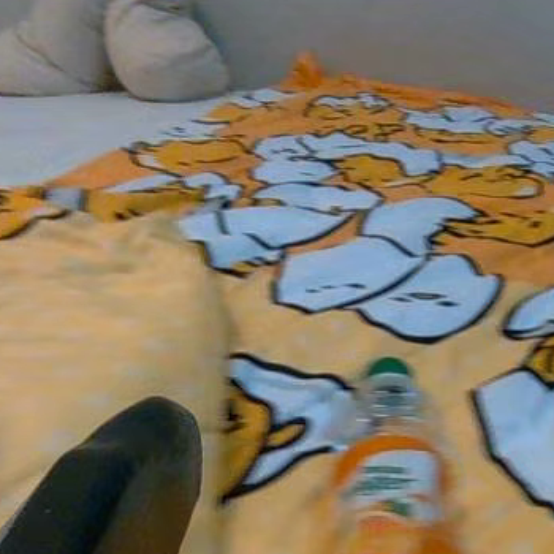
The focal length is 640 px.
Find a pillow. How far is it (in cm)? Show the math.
Pixel: (163, 59)
Edges: (108, 48), (216, 48)
Size in the image = 216 - 108 = 108 px
Real size ≈ 18.4 cm
Distance from the camera = focal length * real size / size in the image = 640 * 18.4 / 108 = 109.0 cm
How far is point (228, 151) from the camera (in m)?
0.812
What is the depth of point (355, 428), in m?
0.331
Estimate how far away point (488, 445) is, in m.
0.324
